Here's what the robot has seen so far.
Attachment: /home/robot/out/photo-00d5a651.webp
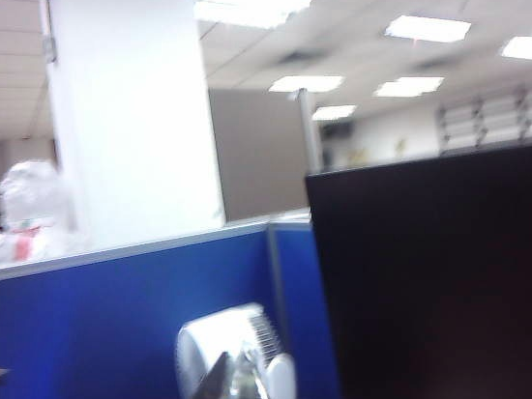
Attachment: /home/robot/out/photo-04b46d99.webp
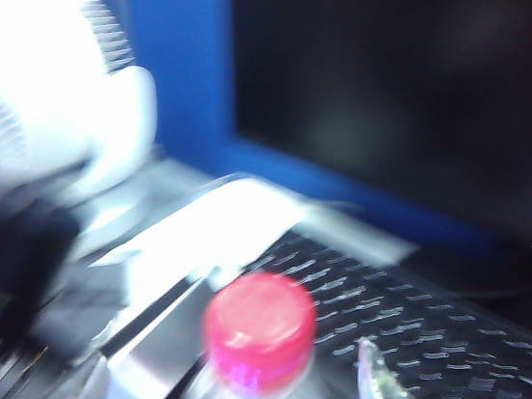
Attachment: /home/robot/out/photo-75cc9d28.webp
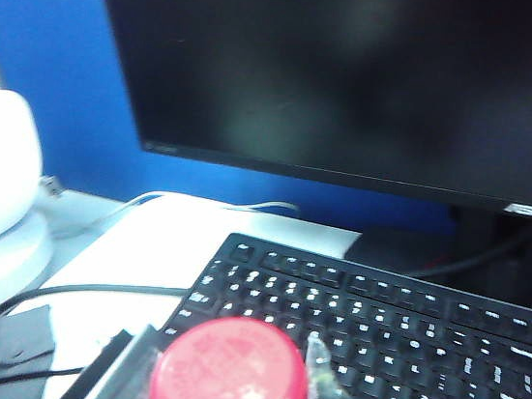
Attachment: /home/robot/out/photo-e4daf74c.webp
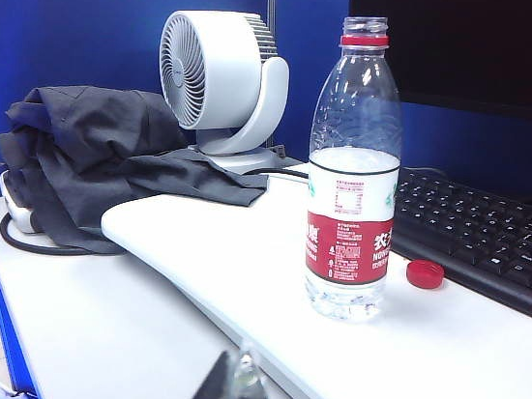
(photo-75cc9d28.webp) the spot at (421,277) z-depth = 0.38m
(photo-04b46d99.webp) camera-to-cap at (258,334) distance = 0.13m
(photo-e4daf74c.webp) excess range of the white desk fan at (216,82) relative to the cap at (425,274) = 0.28m
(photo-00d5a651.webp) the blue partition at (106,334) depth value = 0.85m
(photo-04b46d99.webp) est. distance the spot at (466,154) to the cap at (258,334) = 0.23m
